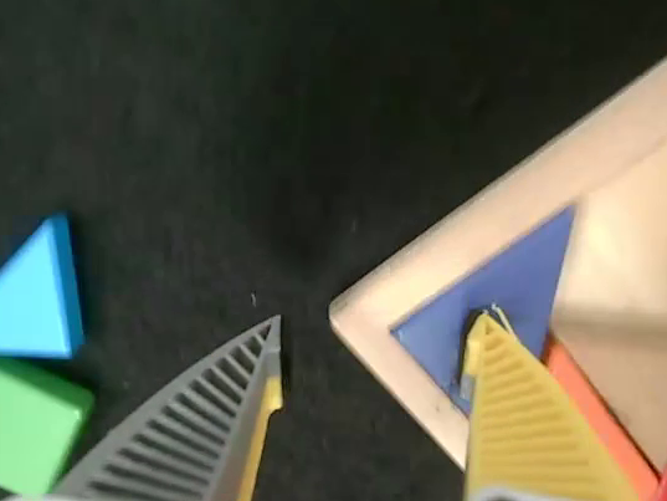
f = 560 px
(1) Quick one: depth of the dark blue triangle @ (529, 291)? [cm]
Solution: approximately 12.4 centimeters
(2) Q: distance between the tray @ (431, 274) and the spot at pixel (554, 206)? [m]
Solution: approximately 0.028 meters
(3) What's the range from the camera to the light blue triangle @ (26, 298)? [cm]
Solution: approximately 12.9 centimeters
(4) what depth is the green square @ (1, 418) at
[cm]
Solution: approximately 13.9 centimeters
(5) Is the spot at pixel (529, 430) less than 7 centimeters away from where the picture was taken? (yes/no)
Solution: no
